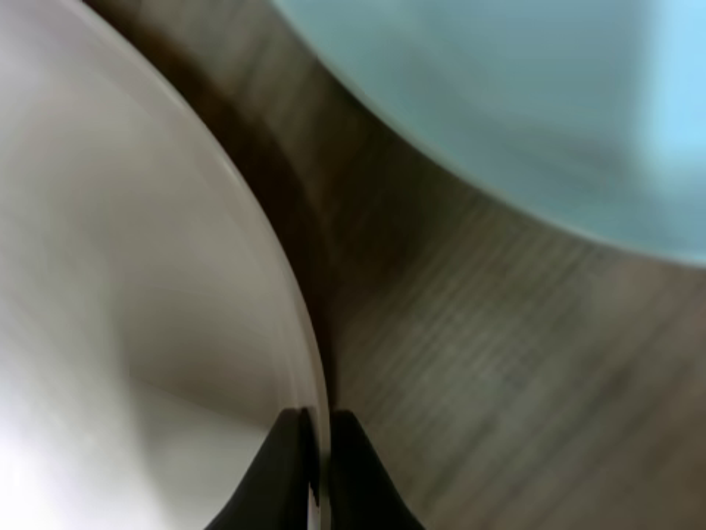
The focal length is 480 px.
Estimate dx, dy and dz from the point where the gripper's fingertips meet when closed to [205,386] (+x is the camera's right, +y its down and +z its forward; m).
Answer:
(-0.024, -0.008, 0.006)

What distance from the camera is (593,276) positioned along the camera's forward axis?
0.096 m

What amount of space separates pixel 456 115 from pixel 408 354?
47 millimetres

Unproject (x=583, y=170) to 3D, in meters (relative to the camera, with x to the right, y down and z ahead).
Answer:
(0.041, -0.017, 0.088)

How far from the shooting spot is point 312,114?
82mm

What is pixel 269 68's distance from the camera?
79mm

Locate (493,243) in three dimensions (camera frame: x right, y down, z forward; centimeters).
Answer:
(2.6, -0.4, 9.2)

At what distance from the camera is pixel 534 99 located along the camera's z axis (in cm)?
8.3

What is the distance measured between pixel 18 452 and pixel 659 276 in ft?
0.477

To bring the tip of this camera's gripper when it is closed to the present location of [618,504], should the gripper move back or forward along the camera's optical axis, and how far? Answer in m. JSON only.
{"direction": "forward", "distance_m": 0.022}

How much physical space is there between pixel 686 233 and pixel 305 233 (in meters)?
0.071

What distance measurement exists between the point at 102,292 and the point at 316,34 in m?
0.066

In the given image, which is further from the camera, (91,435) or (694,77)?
(91,435)

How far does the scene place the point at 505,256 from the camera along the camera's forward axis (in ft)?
0.307

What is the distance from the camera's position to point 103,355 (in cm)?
10.0

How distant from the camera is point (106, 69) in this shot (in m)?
0.081

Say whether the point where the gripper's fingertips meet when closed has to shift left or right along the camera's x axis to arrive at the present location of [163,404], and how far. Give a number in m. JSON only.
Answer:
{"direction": "left", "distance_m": 0.034}

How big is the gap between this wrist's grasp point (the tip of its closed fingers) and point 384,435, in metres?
0.020

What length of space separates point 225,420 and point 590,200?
8.5 cm

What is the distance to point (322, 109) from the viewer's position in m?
0.082

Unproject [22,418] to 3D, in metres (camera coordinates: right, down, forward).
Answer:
(-0.077, 0.036, 0.104)

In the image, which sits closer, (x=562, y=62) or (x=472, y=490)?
(x=562, y=62)

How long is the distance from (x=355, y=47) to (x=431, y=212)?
0.104 ft

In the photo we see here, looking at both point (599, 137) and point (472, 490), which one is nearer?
point (599, 137)

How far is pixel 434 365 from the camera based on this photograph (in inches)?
3.98
